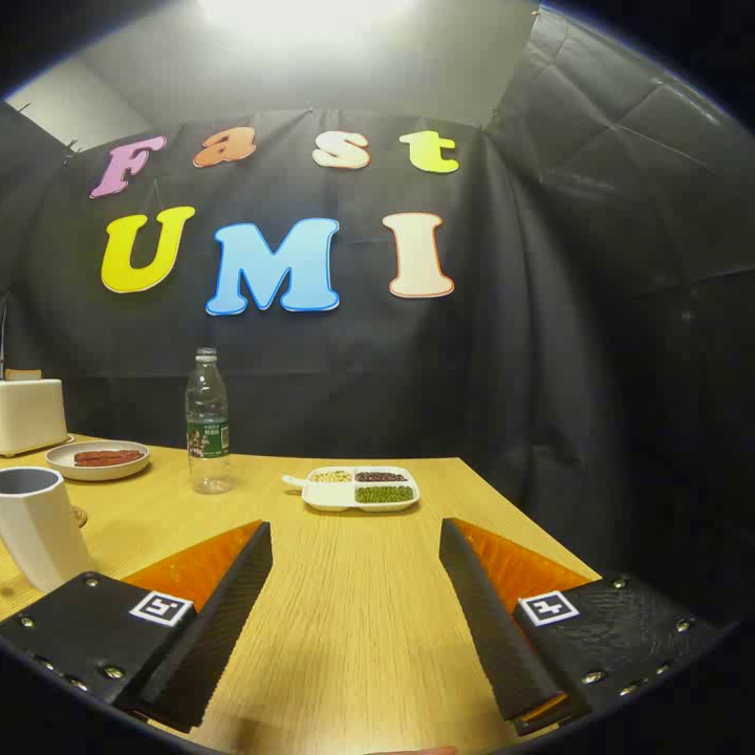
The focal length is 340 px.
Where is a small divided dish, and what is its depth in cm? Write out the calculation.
Position in the image: (328, 496)
Endpoints: (302, 488), (418, 488)
Apparent size = 418 - 302 = 116 px
Actual size ≈ 15.0 cm
Distance = focal length * actual size / apparent size = 340 * 15.0 / 116 = 44.0 cm
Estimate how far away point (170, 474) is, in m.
0.493
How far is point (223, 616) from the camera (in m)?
0.077
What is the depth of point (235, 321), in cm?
79.6
